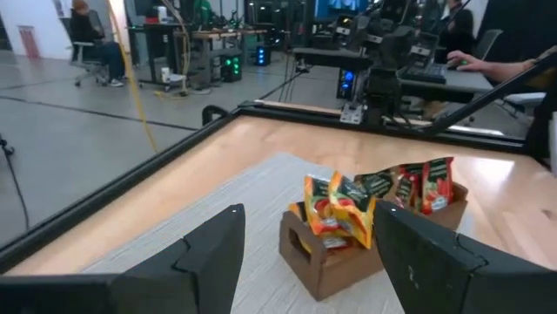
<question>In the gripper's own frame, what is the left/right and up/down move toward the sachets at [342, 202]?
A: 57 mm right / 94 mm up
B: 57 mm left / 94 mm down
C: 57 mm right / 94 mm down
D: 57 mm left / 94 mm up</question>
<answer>C</answer>
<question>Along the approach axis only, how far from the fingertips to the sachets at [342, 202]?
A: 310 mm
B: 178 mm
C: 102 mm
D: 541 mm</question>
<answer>B</answer>
